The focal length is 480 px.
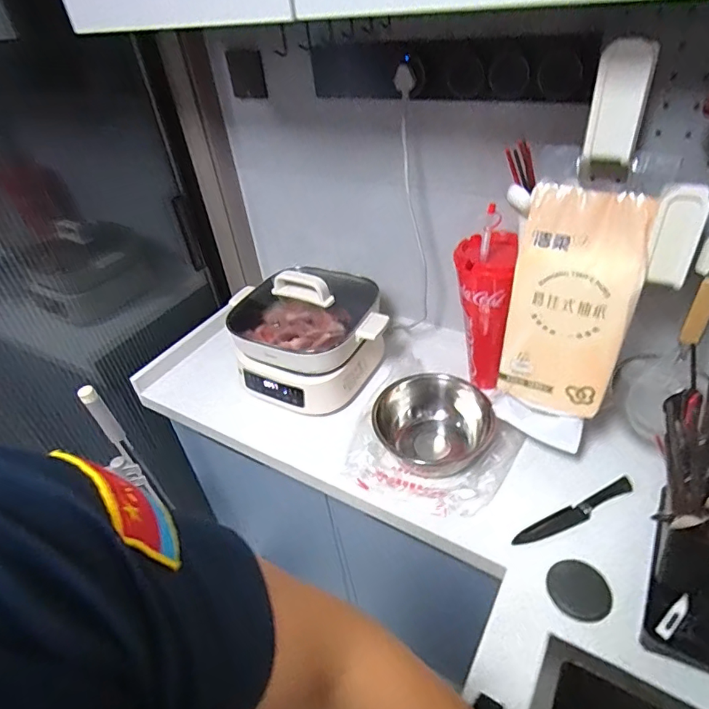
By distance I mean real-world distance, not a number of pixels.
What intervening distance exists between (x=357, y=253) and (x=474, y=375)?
0.478 metres

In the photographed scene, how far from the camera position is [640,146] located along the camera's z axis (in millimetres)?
582

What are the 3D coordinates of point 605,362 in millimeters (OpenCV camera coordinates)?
(357, 10, 687)

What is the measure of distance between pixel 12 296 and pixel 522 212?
1552 mm

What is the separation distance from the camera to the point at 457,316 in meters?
1.080

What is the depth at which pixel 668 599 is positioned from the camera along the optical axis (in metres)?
0.628

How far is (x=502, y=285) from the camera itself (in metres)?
0.815

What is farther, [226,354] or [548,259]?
[226,354]

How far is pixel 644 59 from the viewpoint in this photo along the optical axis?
499 mm

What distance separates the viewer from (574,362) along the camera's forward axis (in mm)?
708

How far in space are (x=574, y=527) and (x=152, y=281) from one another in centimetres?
116.2

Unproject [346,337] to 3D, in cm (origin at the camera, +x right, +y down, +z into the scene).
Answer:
(-1.6, -3.3, 91.3)

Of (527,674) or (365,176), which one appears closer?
(527,674)

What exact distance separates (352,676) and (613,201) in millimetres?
583

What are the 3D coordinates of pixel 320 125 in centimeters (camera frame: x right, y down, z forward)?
(-7.2, -48.9, 101.4)

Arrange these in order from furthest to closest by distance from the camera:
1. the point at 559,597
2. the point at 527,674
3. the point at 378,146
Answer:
the point at 378,146 → the point at 559,597 → the point at 527,674

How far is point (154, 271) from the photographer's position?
1319 mm

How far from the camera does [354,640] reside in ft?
1.090

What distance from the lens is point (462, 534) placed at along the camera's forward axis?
2.511 feet

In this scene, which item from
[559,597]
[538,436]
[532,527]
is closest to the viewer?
[559,597]

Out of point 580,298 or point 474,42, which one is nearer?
point 580,298

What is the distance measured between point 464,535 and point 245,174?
0.977 meters

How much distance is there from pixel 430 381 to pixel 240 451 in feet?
1.363
